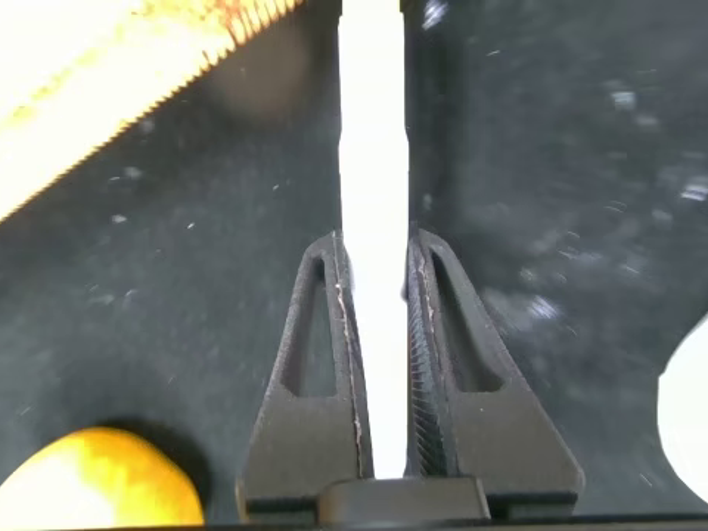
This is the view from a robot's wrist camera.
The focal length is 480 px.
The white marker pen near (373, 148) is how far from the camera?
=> Its depth is about 0.114 m.
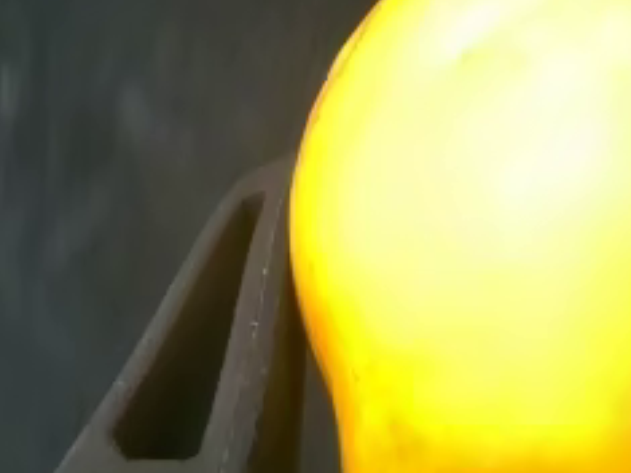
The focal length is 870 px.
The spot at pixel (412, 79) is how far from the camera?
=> Its depth is about 0.085 m.
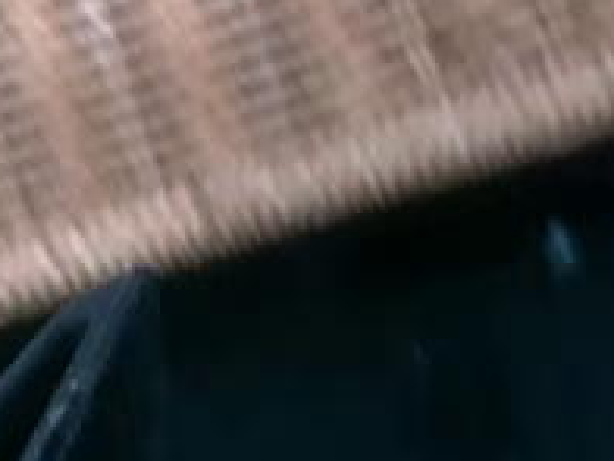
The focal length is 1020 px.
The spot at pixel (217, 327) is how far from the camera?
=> Its depth is about 0.225 m.
